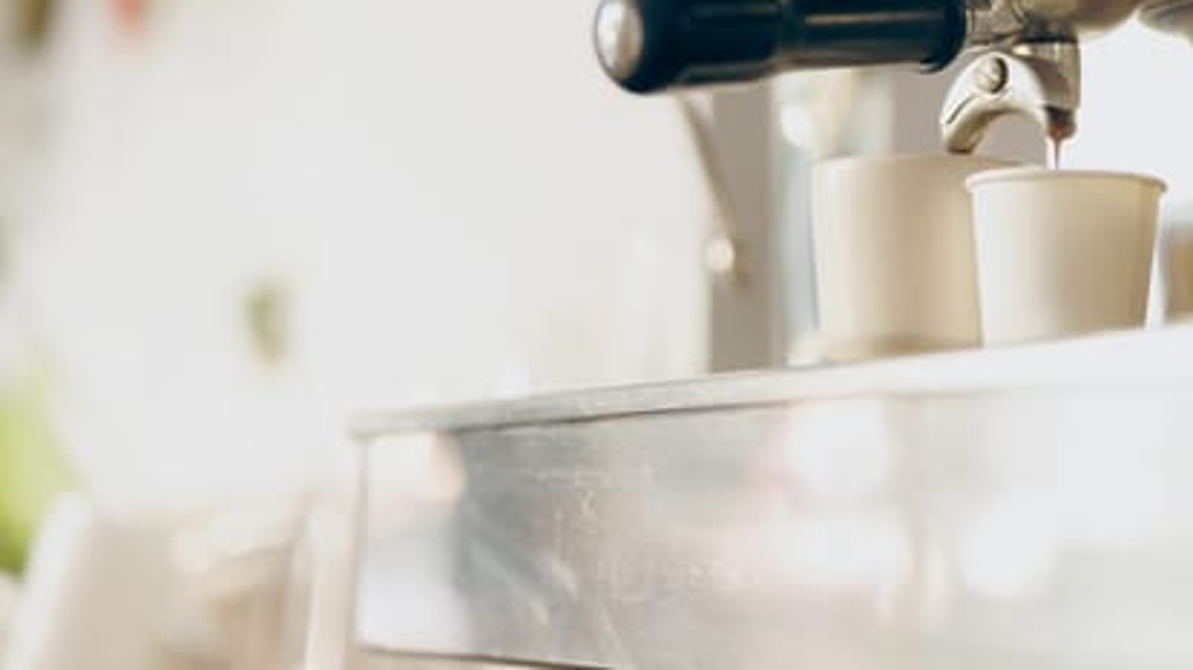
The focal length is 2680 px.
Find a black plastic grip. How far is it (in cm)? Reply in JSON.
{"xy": [768, 30], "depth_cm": 78.9}
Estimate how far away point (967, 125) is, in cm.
87.9
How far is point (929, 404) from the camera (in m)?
0.72
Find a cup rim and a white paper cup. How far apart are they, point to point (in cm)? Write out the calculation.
Cup rim: at (1059, 176), depth ≈ 80.9 cm
White paper cup: at (895, 254), depth ≈ 88.7 cm
Gap in the image plane ≈ 5.2 cm
Depth gap = 88.7 - 80.9 = 7.8 cm
Straight-line distance = sqrt(gap in the image plane^2 + depth gap^2) = sqrt(5.2^2 + 7.8^2) = 9.4 cm
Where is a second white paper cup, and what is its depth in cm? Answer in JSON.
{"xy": [1062, 251], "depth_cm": 80.8}
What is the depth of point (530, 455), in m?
0.87
